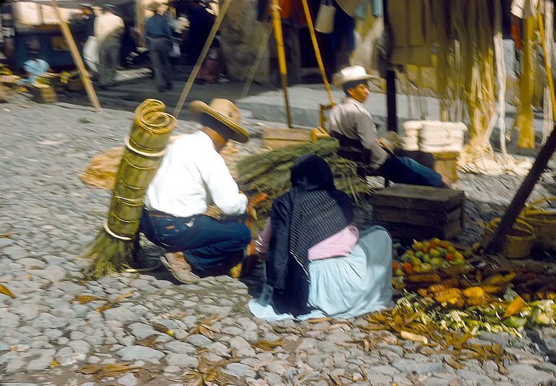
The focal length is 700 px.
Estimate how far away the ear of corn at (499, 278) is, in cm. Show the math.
Endpoints: (482, 282), (515, 276)
Physical size ~ 24.1 cm
Apparent size = sqrt((515 - 482)**2 + (282 - 276)**2) = 34 px
Depth = focal length * physical size / apparent size = 700 * 24.1 / 34 = 496.2 cm
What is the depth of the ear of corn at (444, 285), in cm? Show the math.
Endpoints: (427, 290), (458, 281)
Physical size ~ 22.8 cm
Apparent size = sqrt((458 - 427)**2 + (290 - 281)**2) = 32 px
Depth = focal length * physical size / apparent size = 700 * 22.8 / 32 = 498.8 cm
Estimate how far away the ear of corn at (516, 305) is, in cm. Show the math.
Endpoints: (502, 317), (524, 301)
Physical size ~ 18.1 cm
Apparent size = sqrt((524 - 502)**2 + (317 - 301)**2) = 27 px
Depth = focal length * physical size / apparent size = 700 * 18.1 / 27 = 469.3 cm
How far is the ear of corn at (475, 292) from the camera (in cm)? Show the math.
Endpoints: (462, 292), (484, 291)
Physical size ~ 14.6 cm
Apparent size = sqrt((484 - 462)**2 + (292 - 291)**2) = 22 px
Depth = focal length * physical size / apparent size = 700 * 14.6 / 22 = 464.5 cm
